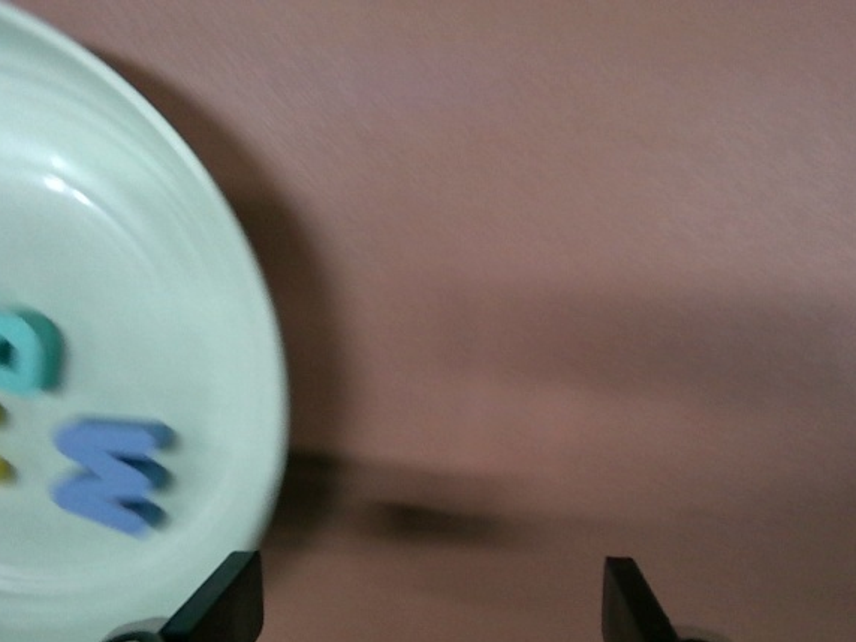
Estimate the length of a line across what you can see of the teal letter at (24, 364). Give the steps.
Actual size ≈ 2.6 cm
Opposite edges: (24, 309), (24, 394)
Apparent size = 394 − 309 = 85 px
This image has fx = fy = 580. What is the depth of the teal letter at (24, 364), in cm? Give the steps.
Depth = focal length × actual size ÷ apparent size = 580 × 2.6 ÷ 85 = 17.7 cm
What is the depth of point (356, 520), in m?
0.20
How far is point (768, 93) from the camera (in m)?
0.16
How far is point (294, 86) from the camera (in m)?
0.16
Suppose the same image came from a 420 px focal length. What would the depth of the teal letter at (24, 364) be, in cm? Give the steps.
Depth = focal length × actual size ÷ apparent size = 420 × 2.6 ÷ 85 = 12.8 cm
